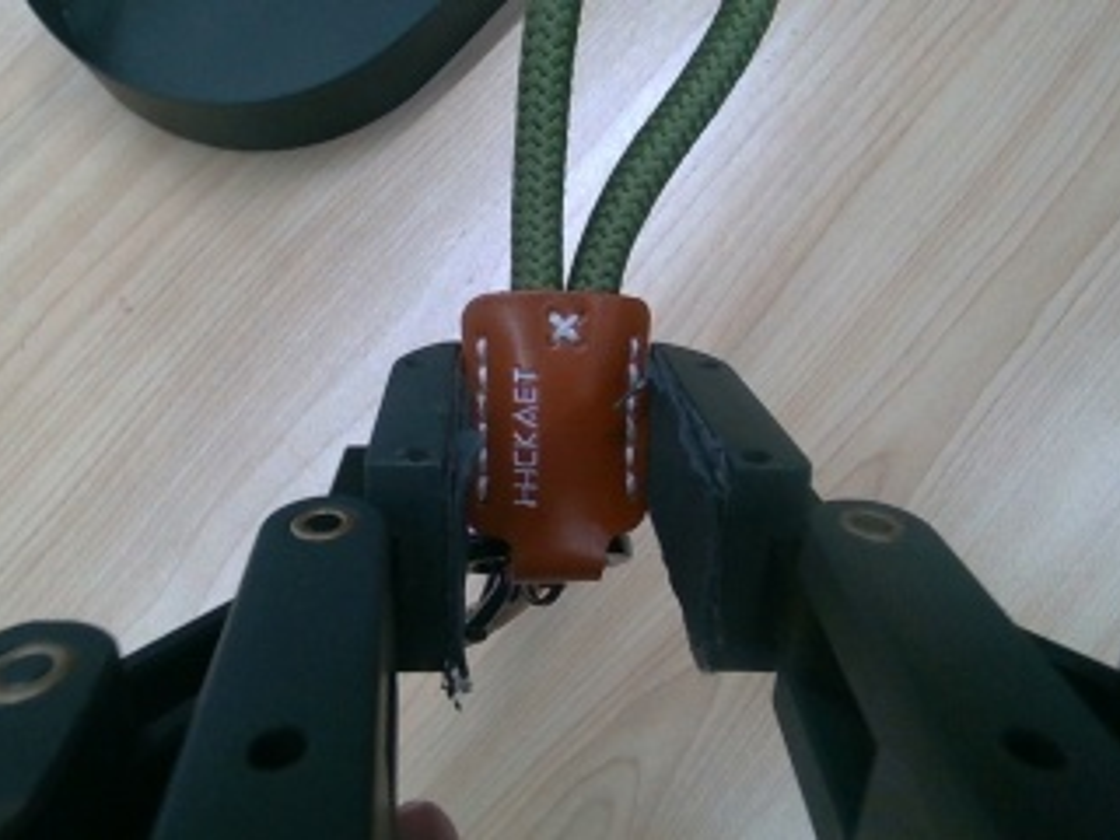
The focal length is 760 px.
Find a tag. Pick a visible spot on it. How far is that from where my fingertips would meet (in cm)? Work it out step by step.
Where the fingertips would meet: pixel (541, 387), depth ~ 10.8 cm
Tag: pixel (551, 341), depth ~ 9.1 cm
Forward = object depth - fingertip depth = 9.1 - 10.8 = -1.7 cm
Right of the fingertips ~ 0.1 cm
Down from the fingertips ~ -0.5 cm
Total distance = sqrt(forward**2 + right**2 + down**2) = sqrt((-1.7)**2 + 0.1**2 + (-0.5)**2) = 1.8 cm
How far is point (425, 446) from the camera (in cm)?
8.0
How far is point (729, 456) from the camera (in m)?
0.077
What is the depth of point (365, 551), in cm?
7.1
